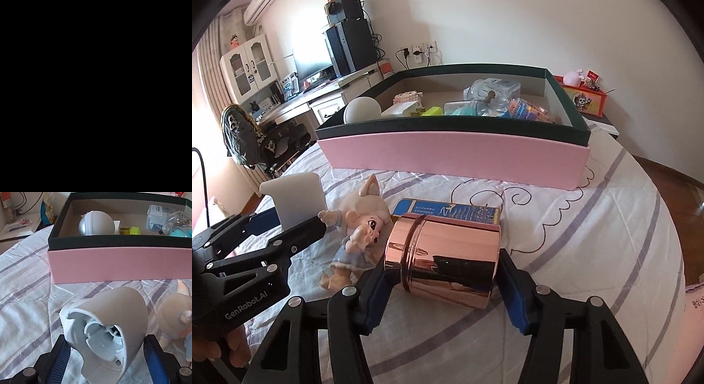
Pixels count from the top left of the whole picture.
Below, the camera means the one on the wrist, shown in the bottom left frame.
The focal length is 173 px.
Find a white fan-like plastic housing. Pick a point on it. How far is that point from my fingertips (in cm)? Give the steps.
Where the fingertips would meet: pixel (105, 338), depth ~ 13.1 cm
White fan-like plastic housing: pixel (107, 334), depth ~ 10.8 cm
Ahead = object depth - fingertip depth = 10.8 - 13.1 = -2.3 cm
Right of the fingertips ~ 0.1 cm
Down from the fingertips ~ -0.9 cm
Total distance = sqrt(ahead**2 + right**2 + down**2) = sqrt((-2.3)**2 + 0.1**2 + (-0.9)**2) = 2.5 cm
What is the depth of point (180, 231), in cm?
21.1
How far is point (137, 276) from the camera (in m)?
0.204
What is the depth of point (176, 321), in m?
0.126
